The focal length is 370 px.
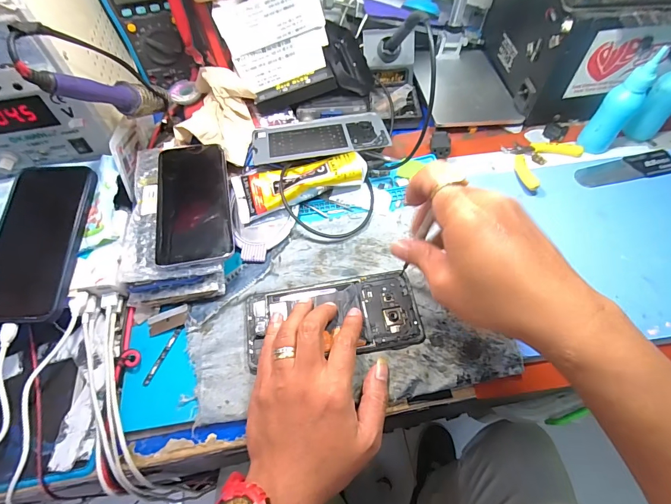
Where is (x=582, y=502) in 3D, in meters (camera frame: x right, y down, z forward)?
(0.333, 0.337, 0.492)

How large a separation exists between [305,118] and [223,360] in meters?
0.303

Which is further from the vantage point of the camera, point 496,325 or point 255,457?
point 255,457

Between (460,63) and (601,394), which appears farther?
(460,63)

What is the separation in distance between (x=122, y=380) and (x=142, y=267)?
10.4 cm

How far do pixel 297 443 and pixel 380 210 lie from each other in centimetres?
24.7

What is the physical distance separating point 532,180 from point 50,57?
47.9 cm

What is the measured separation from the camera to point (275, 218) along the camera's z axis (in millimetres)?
403

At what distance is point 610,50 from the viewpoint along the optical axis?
1.274 ft

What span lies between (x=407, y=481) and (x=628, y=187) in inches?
34.91

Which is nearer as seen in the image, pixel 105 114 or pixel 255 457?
pixel 255 457

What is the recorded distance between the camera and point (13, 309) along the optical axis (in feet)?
1.089

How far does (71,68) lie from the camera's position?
338 millimetres

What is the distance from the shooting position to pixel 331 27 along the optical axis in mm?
479

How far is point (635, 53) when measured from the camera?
392 mm

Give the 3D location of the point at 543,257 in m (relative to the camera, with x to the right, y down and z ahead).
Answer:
(0.128, 0.003, 0.226)

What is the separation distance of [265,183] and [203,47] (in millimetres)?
181

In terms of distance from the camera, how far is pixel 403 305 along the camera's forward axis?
0.350 m

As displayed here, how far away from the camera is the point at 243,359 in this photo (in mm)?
337

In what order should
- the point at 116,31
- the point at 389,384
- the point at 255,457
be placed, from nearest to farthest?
the point at 255,457, the point at 389,384, the point at 116,31

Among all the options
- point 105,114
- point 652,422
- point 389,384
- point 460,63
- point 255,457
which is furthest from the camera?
point 460,63

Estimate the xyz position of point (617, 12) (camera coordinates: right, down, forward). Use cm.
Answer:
(27.5, -23.3, 35.6)

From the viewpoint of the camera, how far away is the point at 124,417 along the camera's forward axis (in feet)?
1.046
